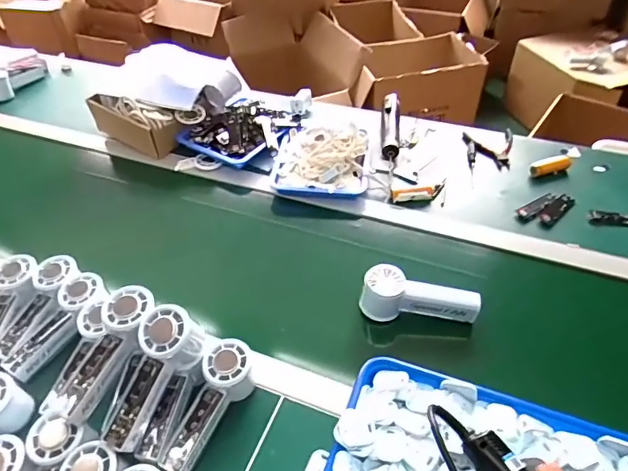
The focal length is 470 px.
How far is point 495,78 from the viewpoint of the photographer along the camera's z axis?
245.0cm

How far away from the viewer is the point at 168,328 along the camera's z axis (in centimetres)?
50.3

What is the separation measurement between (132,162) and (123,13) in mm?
1850

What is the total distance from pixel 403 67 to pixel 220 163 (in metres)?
1.515

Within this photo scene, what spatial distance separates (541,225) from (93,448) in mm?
690

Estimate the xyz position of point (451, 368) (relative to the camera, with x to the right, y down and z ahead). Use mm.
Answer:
(203, 196, 691)

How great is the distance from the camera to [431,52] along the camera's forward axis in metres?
1.949

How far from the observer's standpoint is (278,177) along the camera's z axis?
0.830 m

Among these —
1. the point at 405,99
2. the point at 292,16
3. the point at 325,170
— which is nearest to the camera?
the point at 325,170

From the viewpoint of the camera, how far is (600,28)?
187.8 centimetres

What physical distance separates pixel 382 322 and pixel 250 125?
0.465 metres

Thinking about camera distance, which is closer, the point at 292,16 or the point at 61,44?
the point at 292,16

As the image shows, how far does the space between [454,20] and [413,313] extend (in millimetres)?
1856

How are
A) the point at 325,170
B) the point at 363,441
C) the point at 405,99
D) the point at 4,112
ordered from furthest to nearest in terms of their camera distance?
the point at 405,99 > the point at 4,112 > the point at 325,170 > the point at 363,441

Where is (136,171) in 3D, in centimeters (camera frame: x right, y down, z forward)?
(-37.1, -13.4, 97.5)

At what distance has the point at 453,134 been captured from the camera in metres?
0.919

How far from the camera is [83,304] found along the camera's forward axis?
60.2 cm

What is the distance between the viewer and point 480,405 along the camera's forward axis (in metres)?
0.532

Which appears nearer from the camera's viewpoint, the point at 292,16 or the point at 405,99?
the point at 292,16

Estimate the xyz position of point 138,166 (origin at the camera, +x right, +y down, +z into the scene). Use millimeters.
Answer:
(-366, -143, 972)

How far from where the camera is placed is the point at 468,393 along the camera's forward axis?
0.536m

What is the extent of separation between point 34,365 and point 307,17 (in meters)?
1.877

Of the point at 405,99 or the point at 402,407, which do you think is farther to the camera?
the point at 405,99
